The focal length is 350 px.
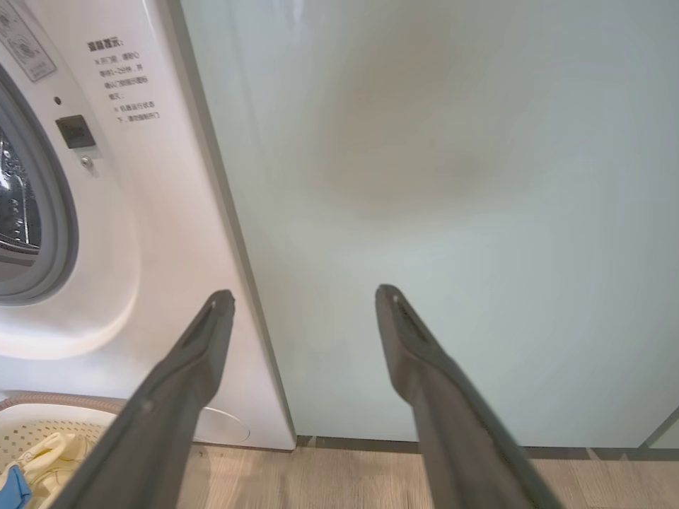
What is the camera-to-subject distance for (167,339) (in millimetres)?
335

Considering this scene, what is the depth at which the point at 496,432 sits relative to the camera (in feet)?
0.214

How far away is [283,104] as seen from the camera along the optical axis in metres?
0.196

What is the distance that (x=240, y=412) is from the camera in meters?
0.416

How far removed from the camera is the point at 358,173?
22.1cm

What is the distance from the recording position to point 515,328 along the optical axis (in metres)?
0.302

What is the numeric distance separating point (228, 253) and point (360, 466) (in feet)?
1.279

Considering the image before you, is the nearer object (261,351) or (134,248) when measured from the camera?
(134,248)

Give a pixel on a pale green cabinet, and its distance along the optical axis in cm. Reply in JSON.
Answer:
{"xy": [492, 211], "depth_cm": 23.6}

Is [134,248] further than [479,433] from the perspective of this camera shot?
Yes

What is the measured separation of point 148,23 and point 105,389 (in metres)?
0.424

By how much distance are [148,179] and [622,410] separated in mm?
495

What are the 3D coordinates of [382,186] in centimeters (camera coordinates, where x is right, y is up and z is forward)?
(2.7, 4.3, 22.6)

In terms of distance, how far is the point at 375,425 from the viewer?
415 millimetres

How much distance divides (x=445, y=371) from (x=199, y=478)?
54.1 cm

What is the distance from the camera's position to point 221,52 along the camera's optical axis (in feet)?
0.589

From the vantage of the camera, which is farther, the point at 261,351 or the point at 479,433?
the point at 261,351

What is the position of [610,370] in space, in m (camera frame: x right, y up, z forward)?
(0.247, -0.106, 0.333)
